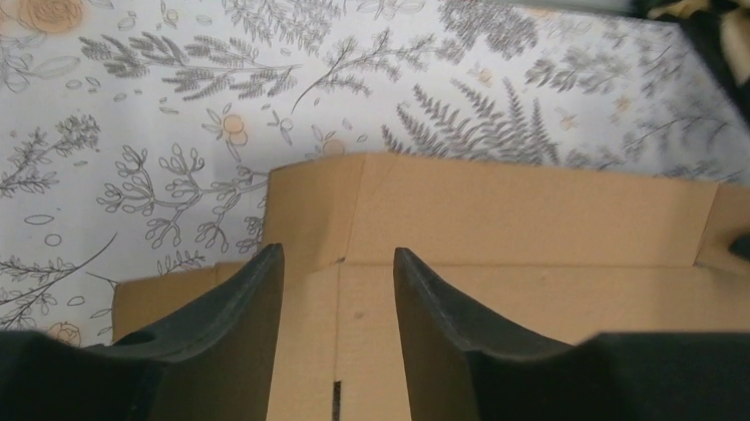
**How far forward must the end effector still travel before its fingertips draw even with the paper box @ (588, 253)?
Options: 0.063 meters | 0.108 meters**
0.063 meters

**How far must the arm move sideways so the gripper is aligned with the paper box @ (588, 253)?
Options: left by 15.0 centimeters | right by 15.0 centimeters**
right by 15.0 centimeters

